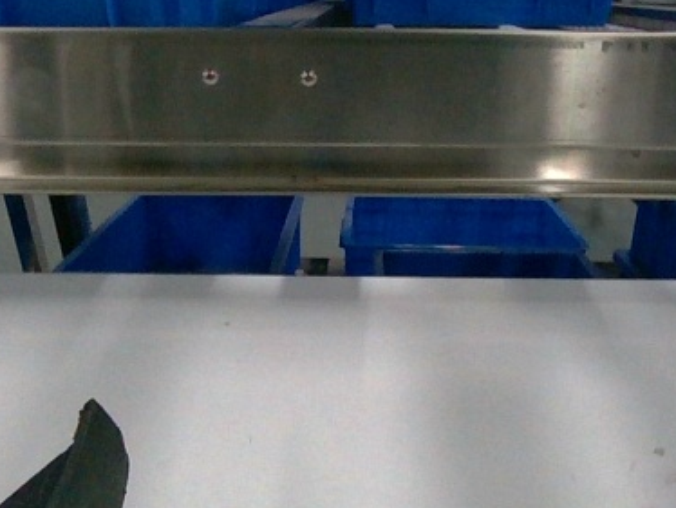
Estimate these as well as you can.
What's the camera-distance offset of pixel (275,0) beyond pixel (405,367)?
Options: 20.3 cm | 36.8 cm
36.8 cm
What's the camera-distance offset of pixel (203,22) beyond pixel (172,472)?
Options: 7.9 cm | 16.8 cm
16.8 cm
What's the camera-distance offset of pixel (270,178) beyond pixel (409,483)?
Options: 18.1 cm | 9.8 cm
9.8 cm
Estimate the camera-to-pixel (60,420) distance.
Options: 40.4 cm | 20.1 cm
40.4 cm
